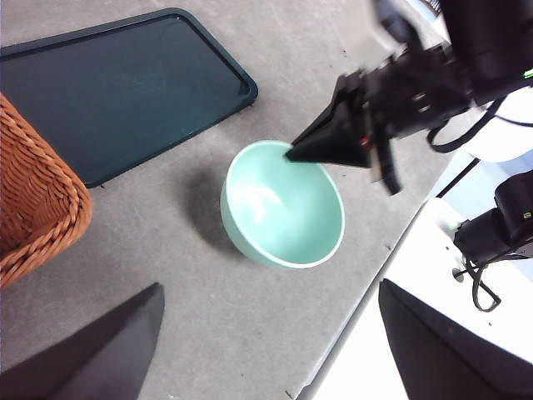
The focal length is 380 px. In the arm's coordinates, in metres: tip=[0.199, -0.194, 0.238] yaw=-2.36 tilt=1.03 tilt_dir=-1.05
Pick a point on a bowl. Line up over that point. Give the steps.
Bowl: pixel (281, 210)
Going straight down, the gripper lands at: (165, 395)
Gap right in the picture ≈ 0.088 m
Gap up in the picture ≈ 0.174 m
Picture right, in the arm's axes = (cos(yaw), sin(yaw)) = (cos(-2.36), sin(-2.36)) = (-0.710, -0.704)
Picture up, in the arm's axes = (-sin(yaw), cos(yaw)) = (0.704, -0.710)
Move = gap right × picture right + gap up × picture up = 0.088 × (-0.710, -0.704) + 0.174 × (0.704, -0.710) = (0.060, -0.185) m
Goal = tip + move = (0.199, -0.194) + (0.060, -0.185) = (0.259, -0.379) m
Length of the move = √(0.060² + (-0.185)²) = 0.194 m
Lined up before moving (within 0.02 m)? 0.194 ≥ 0.02, so no
